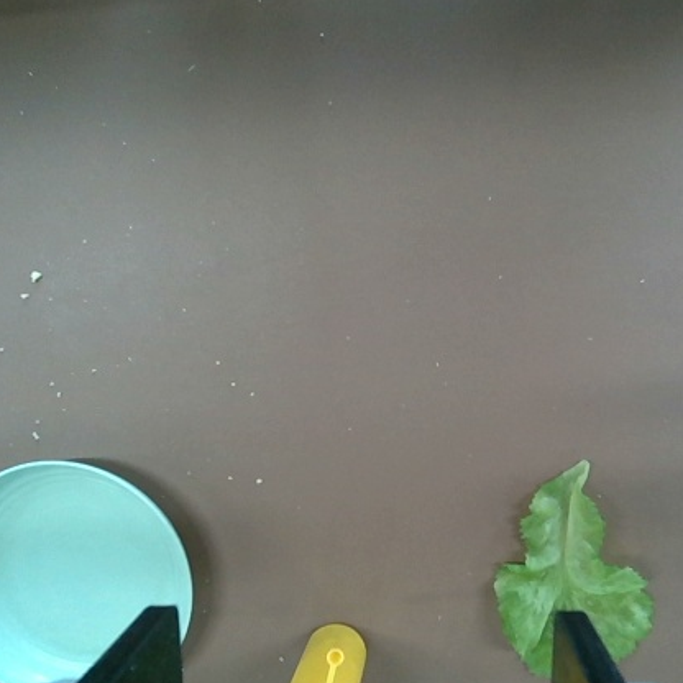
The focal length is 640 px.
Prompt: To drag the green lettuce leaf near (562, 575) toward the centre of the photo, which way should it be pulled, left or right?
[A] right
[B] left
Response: B

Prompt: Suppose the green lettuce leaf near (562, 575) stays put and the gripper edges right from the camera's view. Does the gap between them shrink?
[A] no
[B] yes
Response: B

